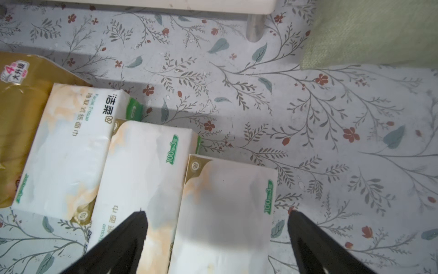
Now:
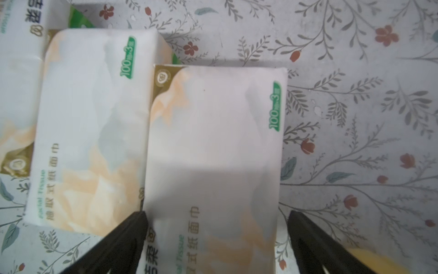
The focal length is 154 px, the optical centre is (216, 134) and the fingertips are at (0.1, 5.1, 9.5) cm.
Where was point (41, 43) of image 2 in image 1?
[110, 128]
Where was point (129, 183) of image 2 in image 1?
[164, 239]
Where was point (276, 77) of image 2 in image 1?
[270, 176]
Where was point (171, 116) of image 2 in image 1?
[198, 195]
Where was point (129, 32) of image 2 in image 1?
[174, 130]
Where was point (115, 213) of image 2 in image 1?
[153, 263]
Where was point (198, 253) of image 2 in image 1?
out of view
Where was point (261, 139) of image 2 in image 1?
[258, 220]
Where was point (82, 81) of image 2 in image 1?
[139, 163]
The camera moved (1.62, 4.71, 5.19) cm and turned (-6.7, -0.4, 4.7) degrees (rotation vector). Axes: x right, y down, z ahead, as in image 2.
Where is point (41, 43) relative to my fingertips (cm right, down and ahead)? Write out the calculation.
In image 1: (110, 128)
Lens distortion: small
Without the rotation = (110, 128) rotated by (6.7, 0.4, -4.7) degrees = (110, 119)
Disparity in y = 119 − 43 = 76 px
Pixels from centre = 119 − 134 = -15 px
Depth = (focal length × move down − pixels from centre × move ahead) ÷ disparity = (154 × 4.71 − (-15) × 5.19) ÷ 76 = (725.34 − (-77.85)) ÷ 76 = 803.19 ÷ 76 = 10.6 cm
Right of the camera ≈ -12.2 cm
Down from the camera ≈ -5.9 cm
From the fingertips = (right, down, depth) − fingertips = (-12.2, -5.9, 10.6) − (0.1, 5.1, 9.5) = (-12.3, -11.0, 1.1) cm
Is that point where the fingertips would close? no
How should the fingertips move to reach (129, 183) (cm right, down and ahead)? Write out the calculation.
In image 1: (164, 239)
Lens distortion: small
Without the rotation = (164, 239) rotated by (6.7, 0.4, -4.7) degrees = (176, 218)
Disparity in x = 176 − 129 = 47 px
Pixels from centre = 176 − 216 = -40 px
Depth = (focal length × move right − pixels from centre × move ahead) ÷ disparity = (154 × 1.62 − (-40) × 5.19) ÷ 47 = (249.48 − (-207.6)) ÷ 47 = 457.08 ÷ 47 = 9.7 cm
Right of the camera ≈ -5.5 cm
Down from the camera ≈ 2.9 cm
From the fingertips = (right, down, depth) − fingertips = (-5.5, 2.9, 9.7) − (0.1, 5.1, 9.5) = (-5.6, -2.2, 0.2) cm
Is that point where the fingertips would close? no
